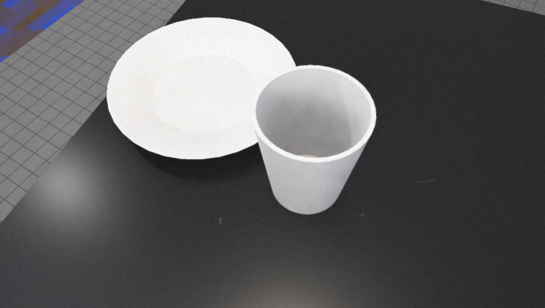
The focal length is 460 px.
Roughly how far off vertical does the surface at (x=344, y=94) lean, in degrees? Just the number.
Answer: 8
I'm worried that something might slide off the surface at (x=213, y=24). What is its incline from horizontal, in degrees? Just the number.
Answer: 22
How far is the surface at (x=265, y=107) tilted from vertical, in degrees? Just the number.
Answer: 8
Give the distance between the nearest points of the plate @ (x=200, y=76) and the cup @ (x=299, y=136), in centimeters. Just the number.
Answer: 1.5
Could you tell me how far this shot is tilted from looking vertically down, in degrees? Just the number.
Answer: 34
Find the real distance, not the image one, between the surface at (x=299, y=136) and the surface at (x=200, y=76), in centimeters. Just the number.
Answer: 12.7
